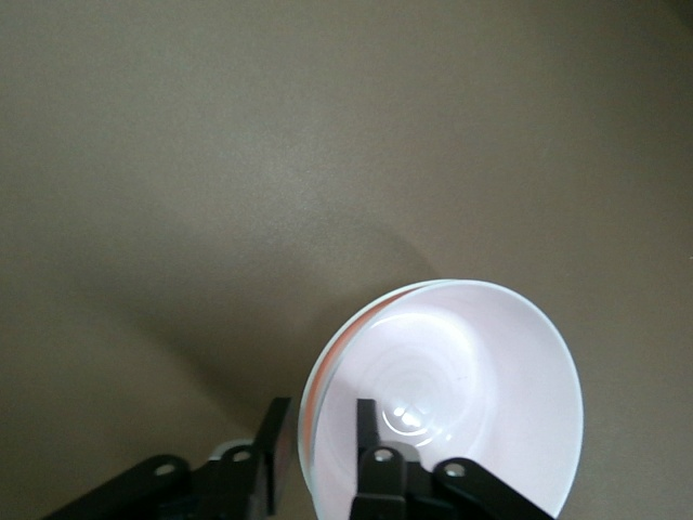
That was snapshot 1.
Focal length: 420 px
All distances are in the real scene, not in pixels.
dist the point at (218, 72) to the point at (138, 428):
6 inches
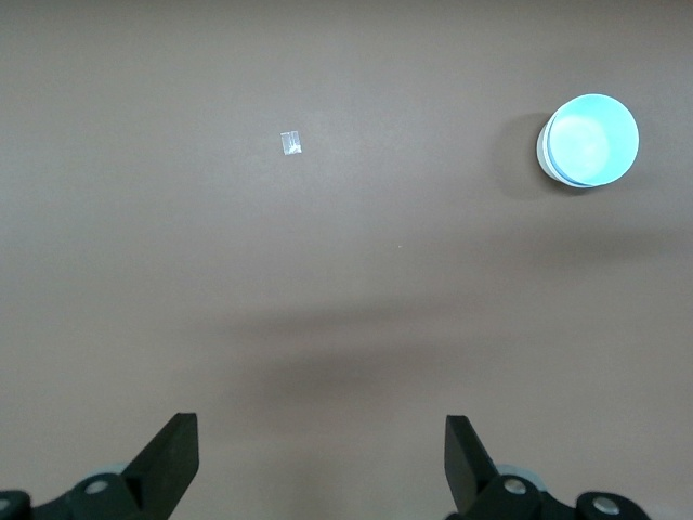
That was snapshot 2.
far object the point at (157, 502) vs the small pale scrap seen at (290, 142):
The small pale scrap seen at (290, 142)
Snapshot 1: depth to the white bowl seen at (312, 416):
6 inches
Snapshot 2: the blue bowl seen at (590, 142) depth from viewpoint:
23 inches
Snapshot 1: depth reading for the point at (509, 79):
8 inches
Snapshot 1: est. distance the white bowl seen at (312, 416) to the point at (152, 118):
6 inches
